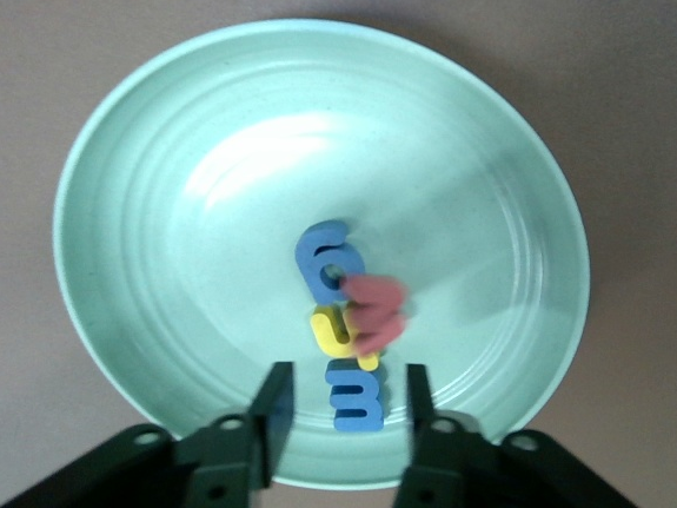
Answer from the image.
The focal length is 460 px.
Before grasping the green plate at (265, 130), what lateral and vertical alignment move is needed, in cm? To point right at the green plate at (265, 130), I need to shift 3.1 centimeters left and 9.8 centimeters up.
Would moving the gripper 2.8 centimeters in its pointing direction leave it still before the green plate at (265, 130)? nope
